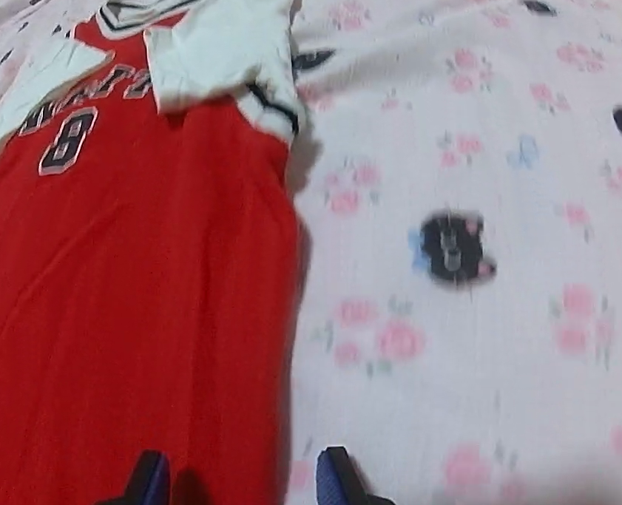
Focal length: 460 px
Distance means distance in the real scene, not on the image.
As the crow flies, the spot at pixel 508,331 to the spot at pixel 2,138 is 34.6 cm.
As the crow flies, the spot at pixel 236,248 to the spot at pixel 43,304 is 9.1 cm.
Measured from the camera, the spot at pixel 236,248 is 16.5 cm away.
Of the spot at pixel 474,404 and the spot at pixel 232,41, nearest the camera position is the spot at pixel 474,404.
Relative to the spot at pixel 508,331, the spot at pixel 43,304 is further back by 4.1 cm.
